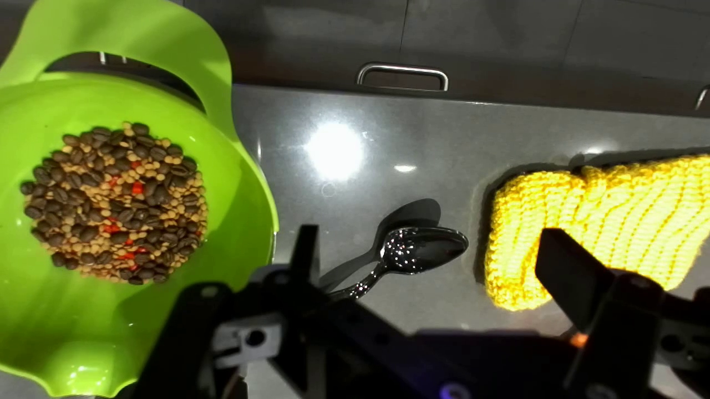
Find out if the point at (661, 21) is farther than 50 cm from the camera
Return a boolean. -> True
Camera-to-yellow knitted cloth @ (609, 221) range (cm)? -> Roughly 40.3 cm
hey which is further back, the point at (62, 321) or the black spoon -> The black spoon
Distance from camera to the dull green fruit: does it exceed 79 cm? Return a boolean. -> Not in view
